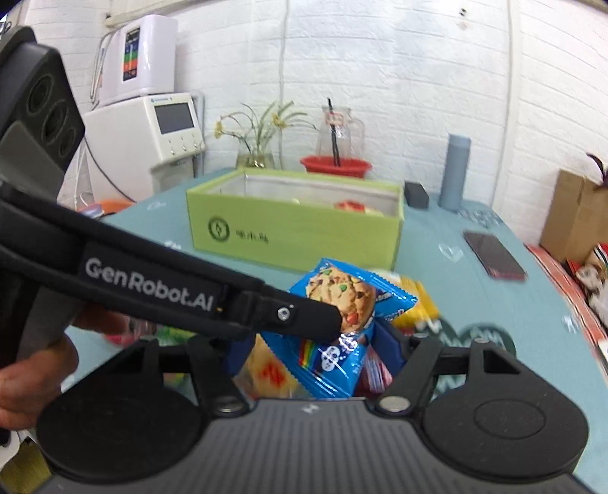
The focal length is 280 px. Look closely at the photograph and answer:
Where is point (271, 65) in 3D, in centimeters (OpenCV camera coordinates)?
(-13.0, -57.7, 72.7)

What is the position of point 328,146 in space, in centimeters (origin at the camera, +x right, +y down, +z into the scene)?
(4.0, -29.1, 73.3)

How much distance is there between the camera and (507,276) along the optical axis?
36.0 cm

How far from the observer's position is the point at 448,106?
0.647 m

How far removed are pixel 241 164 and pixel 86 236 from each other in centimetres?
76.3

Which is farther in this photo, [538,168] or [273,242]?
[538,168]

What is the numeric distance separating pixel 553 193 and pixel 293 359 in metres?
0.943

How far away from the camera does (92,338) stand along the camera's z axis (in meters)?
0.222

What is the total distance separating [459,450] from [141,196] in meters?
0.983

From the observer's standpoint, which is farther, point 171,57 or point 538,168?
point 171,57

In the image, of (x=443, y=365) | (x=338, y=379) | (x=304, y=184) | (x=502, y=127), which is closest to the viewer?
(x=443, y=365)

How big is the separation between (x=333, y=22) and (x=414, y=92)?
12.50 inches

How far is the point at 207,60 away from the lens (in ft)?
2.492

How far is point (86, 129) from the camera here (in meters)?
0.726

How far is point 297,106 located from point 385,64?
0.961 feet

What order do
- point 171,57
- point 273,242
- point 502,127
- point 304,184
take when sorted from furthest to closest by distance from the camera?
1. point 171,57
2. point 502,127
3. point 304,184
4. point 273,242

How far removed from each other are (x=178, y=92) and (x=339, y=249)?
0.946m

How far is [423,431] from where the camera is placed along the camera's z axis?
1.84 inches

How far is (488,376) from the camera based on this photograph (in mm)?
60

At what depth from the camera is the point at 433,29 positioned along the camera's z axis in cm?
54.9

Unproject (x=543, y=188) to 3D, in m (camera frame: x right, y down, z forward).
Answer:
(0.706, -0.200, 0.642)

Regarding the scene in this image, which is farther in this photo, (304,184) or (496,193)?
(496,193)

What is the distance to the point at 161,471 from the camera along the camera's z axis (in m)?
0.032
